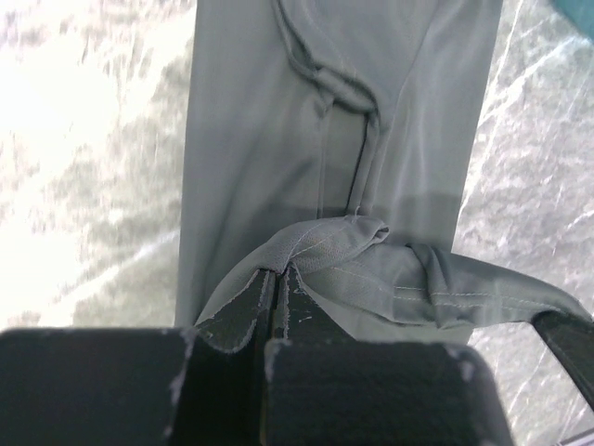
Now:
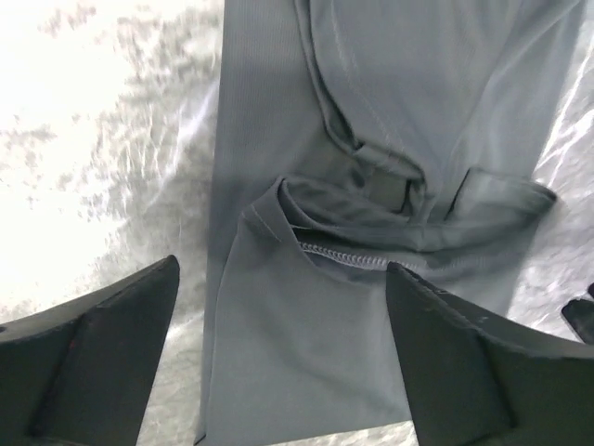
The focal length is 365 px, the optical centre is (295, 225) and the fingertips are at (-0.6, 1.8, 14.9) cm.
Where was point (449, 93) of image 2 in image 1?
[397, 42]
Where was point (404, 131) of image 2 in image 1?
[357, 62]
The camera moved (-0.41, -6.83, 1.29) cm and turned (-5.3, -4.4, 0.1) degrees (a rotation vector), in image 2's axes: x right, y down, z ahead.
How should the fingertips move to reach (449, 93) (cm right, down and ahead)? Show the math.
In image 1: (397, 42)
Lens distortion: small
With the camera's turn undone = (397, 42) rotated by (5.3, 4.4, -0.1) degrees = (434, -8)
Disparity in y = -8 - 93 = -101 px
Pixels from centre = -8 - 225 = -233 px
Depth = (focal length × move down - pixels from centre × move ahead) / disparity = (365 × (-6.83) - (-233) × 1.29) / (-101) = (-2492.95 - (-300.57)) / (-101) = -2192.38 / (-101) = 21.7 cm
Right of the camera ≈ 9.3 cm
Down from the camera ≈ -7.9 cm
Offset = (right, down, depth) - fingertips = (9.3, -7.9, 21.7) - (-0.6, 1.8, 14.9) = (9.9, -9.7, 6.8) cm
Between the fingers? no
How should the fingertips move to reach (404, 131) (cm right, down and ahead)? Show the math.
In image 1: (357, 62)
Lens distortion: small
With the camera's turn undone = (357, 62) rotated by (5.3, 4.4, -0.1) degrees = (390, 16)
Disparity in y = 16 - 131 = -115 px
Pixels from centre = 16 - 225 = -209 px
Depth = (focal length × move down - pixels from centre × move ahead) / disparity = (365 × (-6.83) - (-209) × 1.29) / (-115) = (-2492.95 - (-269.61)) / (-115) = -2223.34 / (-115) = 19.3 cm
Right of the camera = (x - centre x) × depth / focal length = (404 - 295) × 19.3 / 365 = 5.8 cm
Down from the camera = (y - centre y) × depth / focal length = (131 - 225) × 19.3 / 365 = -5.0 cm
Offset = (right, down, depth) - fingertips = (5.8, -5.0, 19.3) - (-0.6, 1.8, 14.9) = (6.4, -6.8, 4.4) cm
Between the fingers? no
